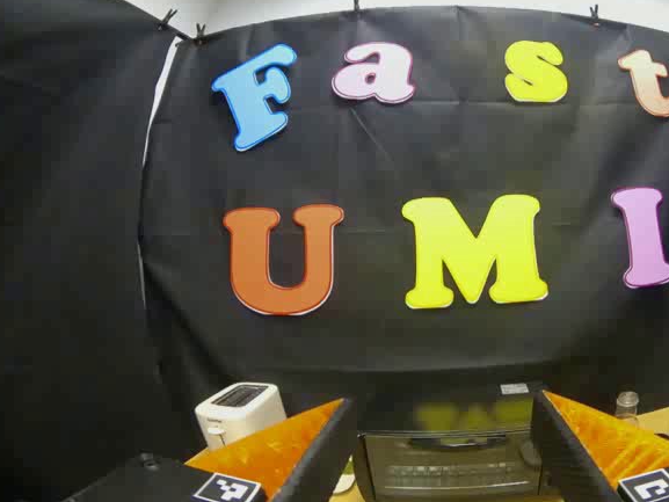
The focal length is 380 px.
Camera-to-pixel <649, 382> range, in millimetres? No need to be exact.
Answer:
608 mm
Camera-to-pixel <466, 195> range, in millimetres? No need to be exact.
Answer:
817 mm
Camera-to-pixel <388, 7> range, in millimetres? No need to be exact.
Answer:
900 mm
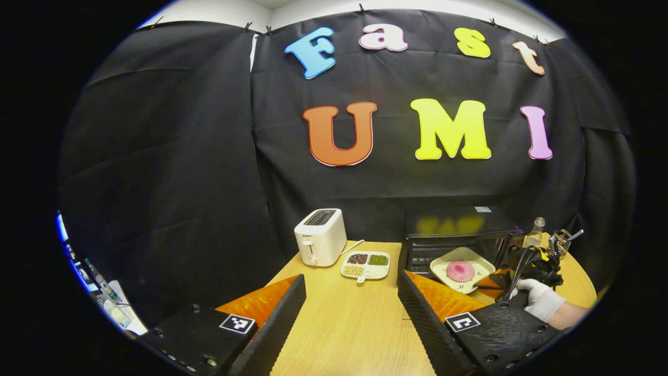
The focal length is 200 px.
Camera-to-pixel <276, 137> range, in millimetres? No need to be exact.
Answer:
776 mm
Camera-to-pixel <308, 236> range, in millimetres? No need to be exact.
Answer:
545 mm
Camera-to-pixel <261, 162> range, in millimetres? No need to be exact.
Answer:
807 mm
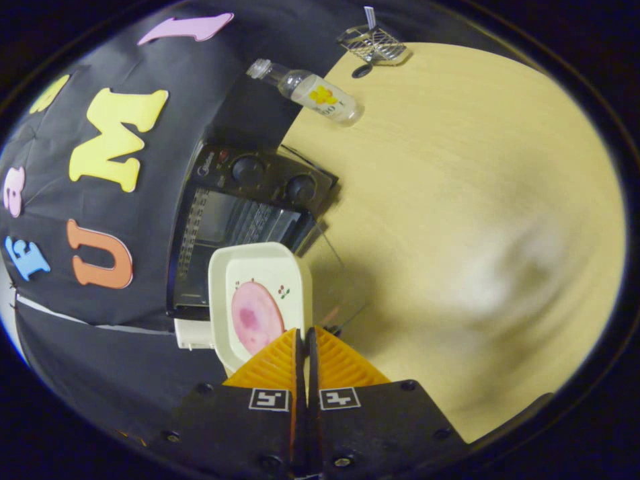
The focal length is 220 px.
Camera-to-pixel <272, 311> range, in millimetres? No need to be exact.
Answer:
171 mm
Camera-to-pixel <456, 312> range, in millimetres? No need to be exact.
Answer:
161 mm
Camera-to-pixel <468, 204> range, in millimetres? No need to be exact.
Answer:
169 mm
